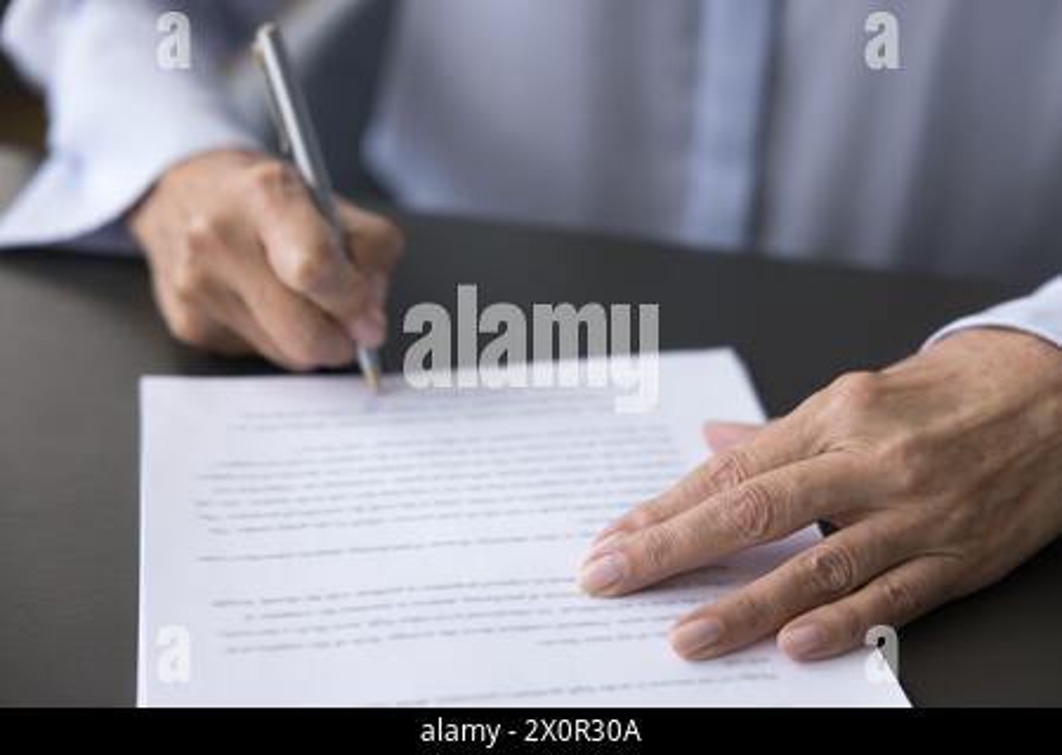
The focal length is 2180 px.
What's the distance from my viewpoint to the pen clip? No need to be exact.
28in
